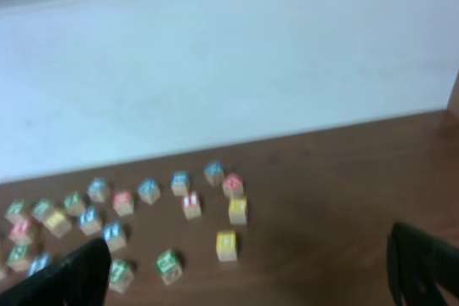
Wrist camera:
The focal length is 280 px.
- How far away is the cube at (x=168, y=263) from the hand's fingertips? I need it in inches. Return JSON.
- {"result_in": 14.6}
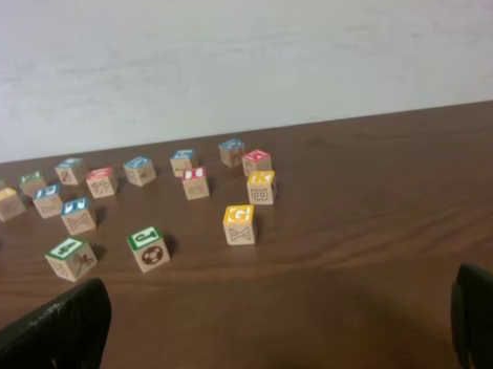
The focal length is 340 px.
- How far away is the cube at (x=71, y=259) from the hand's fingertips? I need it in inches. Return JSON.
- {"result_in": 12.2}
